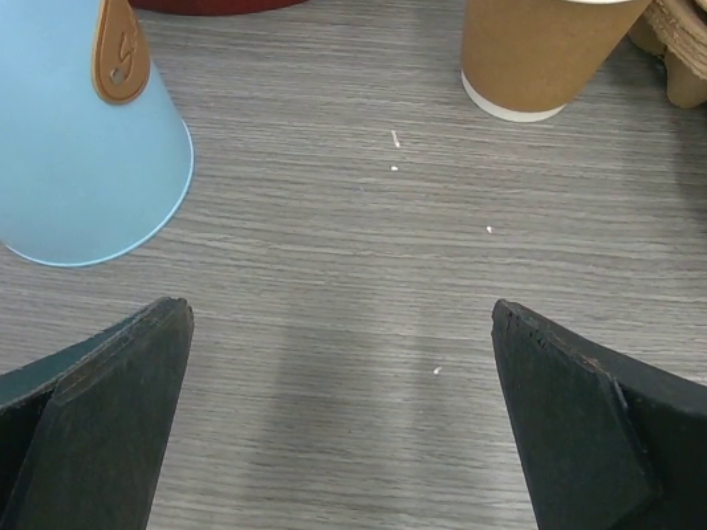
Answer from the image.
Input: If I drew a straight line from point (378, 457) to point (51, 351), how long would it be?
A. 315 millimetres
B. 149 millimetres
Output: B. 149 millimetres
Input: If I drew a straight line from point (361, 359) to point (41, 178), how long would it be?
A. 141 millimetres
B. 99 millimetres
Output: A. 141 millimetres
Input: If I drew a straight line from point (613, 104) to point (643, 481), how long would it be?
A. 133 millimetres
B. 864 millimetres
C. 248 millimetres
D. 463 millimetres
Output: C. 248 millimetres
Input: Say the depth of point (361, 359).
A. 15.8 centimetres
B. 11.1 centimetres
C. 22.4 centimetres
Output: C. 22.4 centimetres
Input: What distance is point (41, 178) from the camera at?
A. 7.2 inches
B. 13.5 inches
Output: A. 7.2 inches
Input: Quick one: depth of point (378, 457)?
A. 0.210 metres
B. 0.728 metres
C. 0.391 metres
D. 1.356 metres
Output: A. 0.210 metres
